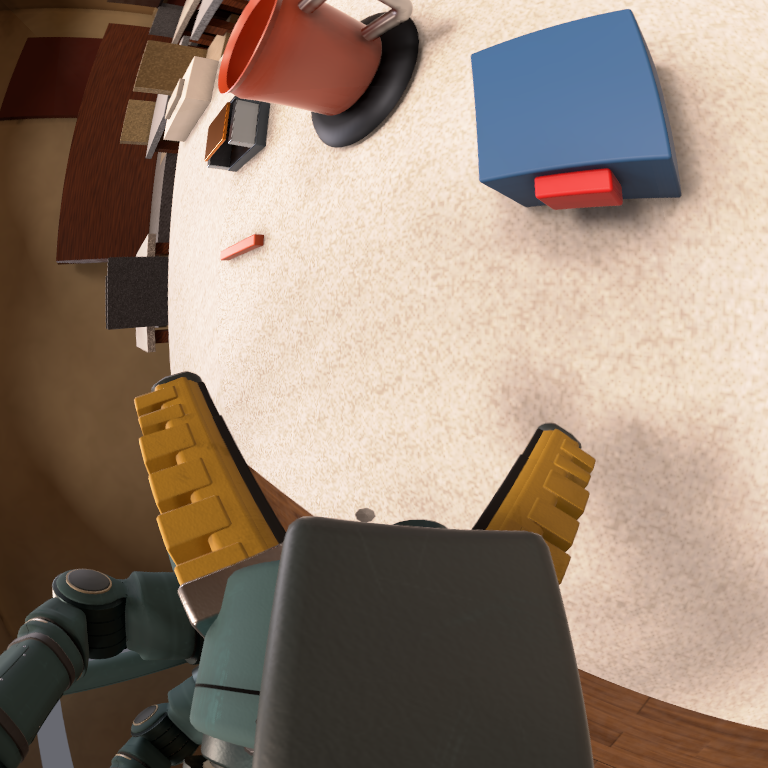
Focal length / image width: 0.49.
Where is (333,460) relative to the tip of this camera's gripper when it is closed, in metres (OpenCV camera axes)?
(-0.050, 0.066, 0.274)

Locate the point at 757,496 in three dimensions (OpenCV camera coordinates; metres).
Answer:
(0.195, 0.059, 0.123)

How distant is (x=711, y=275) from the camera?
0.136 m

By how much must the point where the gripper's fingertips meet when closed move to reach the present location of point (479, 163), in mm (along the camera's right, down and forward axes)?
(55, -132, 43)

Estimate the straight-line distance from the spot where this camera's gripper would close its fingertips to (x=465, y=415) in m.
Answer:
0.153

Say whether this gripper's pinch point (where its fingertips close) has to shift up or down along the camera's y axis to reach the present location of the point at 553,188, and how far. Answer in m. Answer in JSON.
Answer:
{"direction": "up", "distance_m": 0.109}

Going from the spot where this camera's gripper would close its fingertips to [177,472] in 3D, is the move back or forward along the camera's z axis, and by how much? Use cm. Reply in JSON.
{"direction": "back", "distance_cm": 4.9}

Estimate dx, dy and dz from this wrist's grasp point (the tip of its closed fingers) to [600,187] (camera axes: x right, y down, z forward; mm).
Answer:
(100, -104, 4)

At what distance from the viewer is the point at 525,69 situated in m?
0.139

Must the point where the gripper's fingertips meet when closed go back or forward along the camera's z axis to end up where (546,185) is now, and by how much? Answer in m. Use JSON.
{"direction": "forward", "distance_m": 0.023}

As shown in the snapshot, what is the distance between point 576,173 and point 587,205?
0.022 meters

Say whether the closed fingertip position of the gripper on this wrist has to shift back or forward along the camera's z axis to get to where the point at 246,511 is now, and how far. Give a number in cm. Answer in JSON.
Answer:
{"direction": "back", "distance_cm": 5.1}

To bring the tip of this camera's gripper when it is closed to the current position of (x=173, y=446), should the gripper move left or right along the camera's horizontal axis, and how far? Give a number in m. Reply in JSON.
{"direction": "left", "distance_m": 0.049}

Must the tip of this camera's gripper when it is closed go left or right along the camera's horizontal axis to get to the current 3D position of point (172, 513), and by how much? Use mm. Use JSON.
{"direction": "left", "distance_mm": 42}

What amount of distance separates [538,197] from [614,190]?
0.125ft

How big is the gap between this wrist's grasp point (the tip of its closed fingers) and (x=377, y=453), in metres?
0.222

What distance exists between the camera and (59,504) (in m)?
2.840

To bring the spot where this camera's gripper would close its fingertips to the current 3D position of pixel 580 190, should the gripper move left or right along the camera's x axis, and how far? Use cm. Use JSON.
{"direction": "right", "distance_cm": 9.4}

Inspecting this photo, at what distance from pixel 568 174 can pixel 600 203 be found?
0.022 meters

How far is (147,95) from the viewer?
2.512 meters
